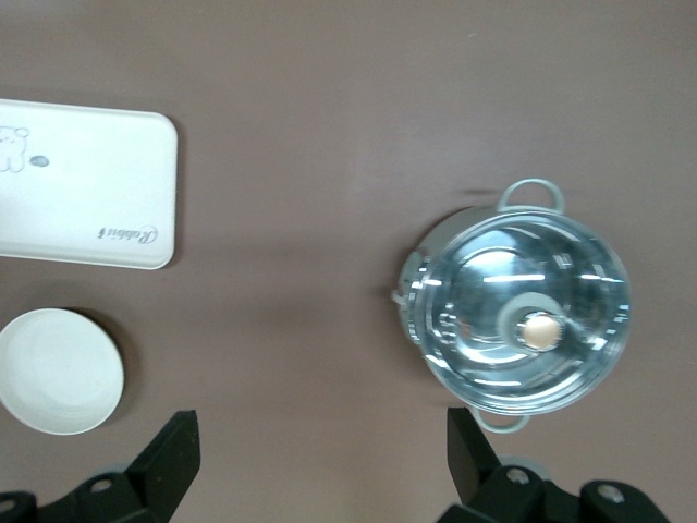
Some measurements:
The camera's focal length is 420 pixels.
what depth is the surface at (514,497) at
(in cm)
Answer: around 9.6 cm
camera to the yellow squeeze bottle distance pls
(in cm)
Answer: not in the image
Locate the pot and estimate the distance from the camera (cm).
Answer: (517,328), 42.8 cm
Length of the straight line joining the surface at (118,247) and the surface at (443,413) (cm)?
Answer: around 54.0 cm
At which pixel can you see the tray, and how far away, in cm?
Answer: (82,185), 59.9 cm
